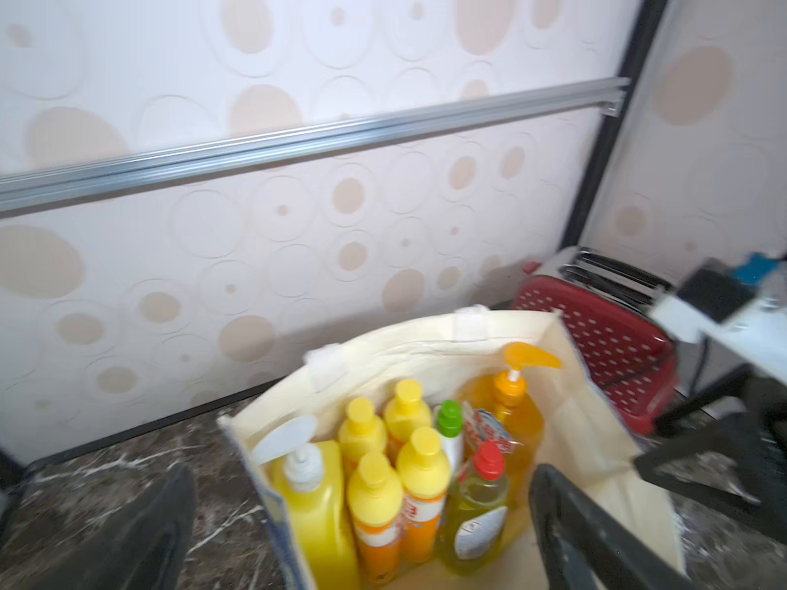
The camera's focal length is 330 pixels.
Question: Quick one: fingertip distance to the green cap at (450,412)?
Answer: 31.1 cm

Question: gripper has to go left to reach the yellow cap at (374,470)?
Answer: no

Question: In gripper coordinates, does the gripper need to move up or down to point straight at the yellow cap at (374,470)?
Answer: down

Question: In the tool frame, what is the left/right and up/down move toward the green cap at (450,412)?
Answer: right: 10.1 cm, down: 19.7 cm

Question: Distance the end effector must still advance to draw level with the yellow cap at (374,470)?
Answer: 13.2 cm

